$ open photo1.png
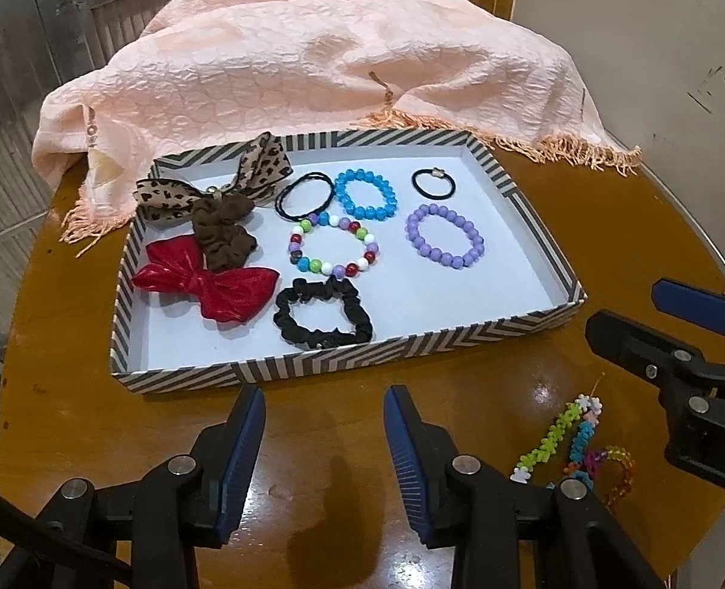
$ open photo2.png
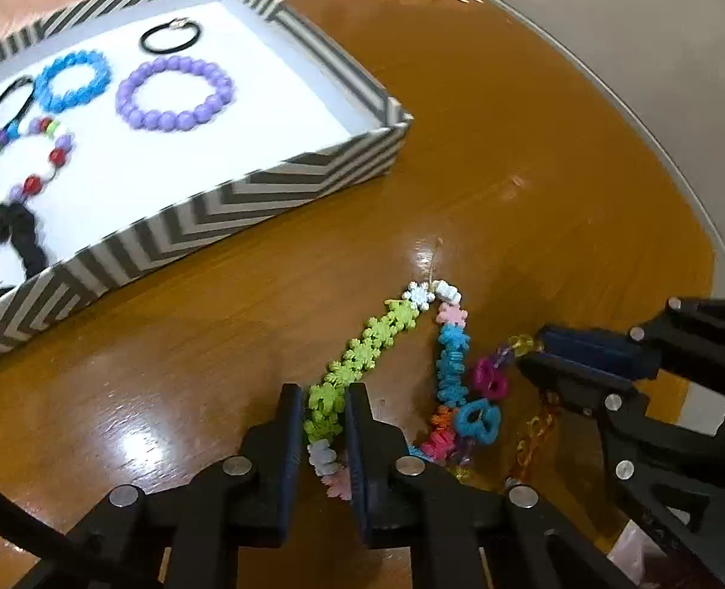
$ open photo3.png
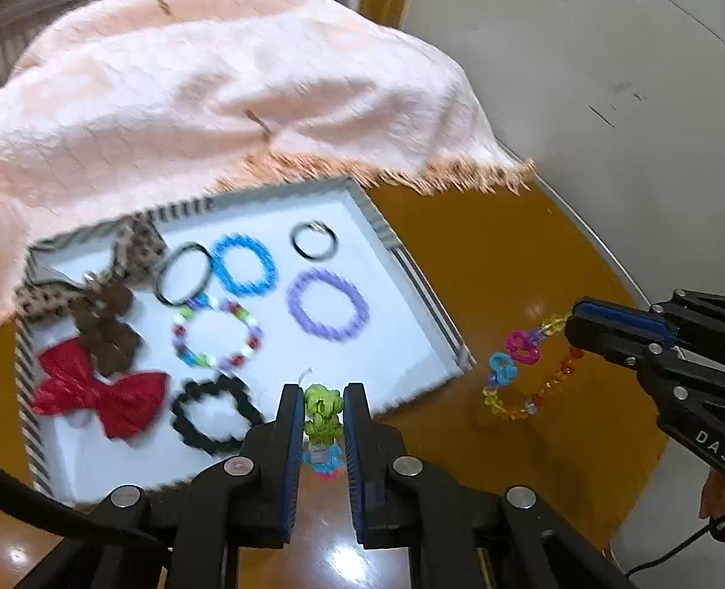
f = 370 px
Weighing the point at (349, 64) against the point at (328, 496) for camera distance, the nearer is the point at (328, 496).
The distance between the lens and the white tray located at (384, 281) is 347 mm.
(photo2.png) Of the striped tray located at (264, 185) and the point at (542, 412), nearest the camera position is the striped tray located at (264, 185).
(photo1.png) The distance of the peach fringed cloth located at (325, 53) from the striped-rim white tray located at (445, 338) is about 358 mm.
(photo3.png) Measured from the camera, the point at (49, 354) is 199 mm away.
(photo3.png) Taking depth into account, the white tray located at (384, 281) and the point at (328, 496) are 197 mm apart.
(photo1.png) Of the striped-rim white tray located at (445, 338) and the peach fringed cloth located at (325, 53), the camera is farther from the peach fringed cloth.
